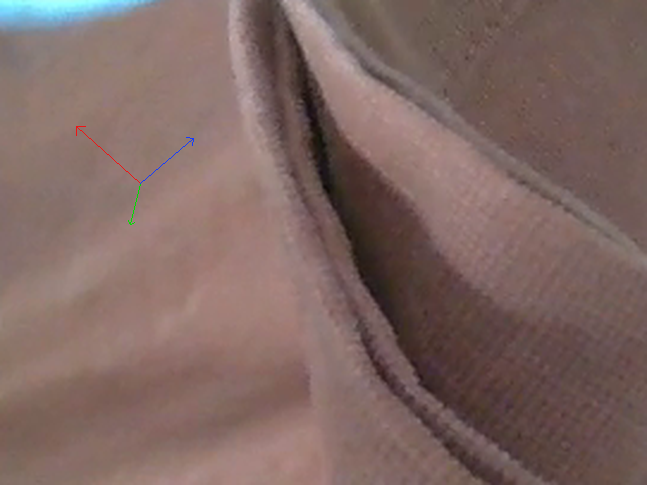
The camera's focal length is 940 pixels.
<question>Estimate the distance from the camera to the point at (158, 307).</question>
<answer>13.4 inches, roughly.</answer>
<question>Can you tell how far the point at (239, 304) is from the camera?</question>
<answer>About 12.9 inches.</answer>
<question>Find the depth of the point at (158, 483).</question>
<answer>13.1 inches, roughly.</answer>
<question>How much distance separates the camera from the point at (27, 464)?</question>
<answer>Approximately 13.4 inches.</answer>
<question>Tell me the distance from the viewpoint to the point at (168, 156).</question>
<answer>13.9 inches or so.</answer>
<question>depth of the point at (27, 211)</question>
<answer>14.2 inches.</answer>
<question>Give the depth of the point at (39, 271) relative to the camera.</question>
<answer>13.9 inches.</answer>
